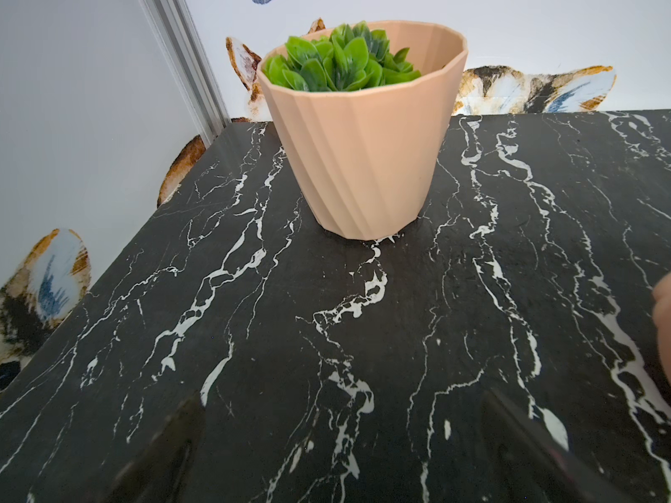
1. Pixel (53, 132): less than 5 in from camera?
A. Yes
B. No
B
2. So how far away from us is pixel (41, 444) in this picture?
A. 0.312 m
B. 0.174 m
B
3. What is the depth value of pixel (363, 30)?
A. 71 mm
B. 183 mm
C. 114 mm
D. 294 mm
B
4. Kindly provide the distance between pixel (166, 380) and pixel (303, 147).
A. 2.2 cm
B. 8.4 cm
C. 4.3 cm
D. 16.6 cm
D
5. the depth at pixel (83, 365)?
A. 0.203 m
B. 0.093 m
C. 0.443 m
A
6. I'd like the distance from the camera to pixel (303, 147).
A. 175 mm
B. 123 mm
A
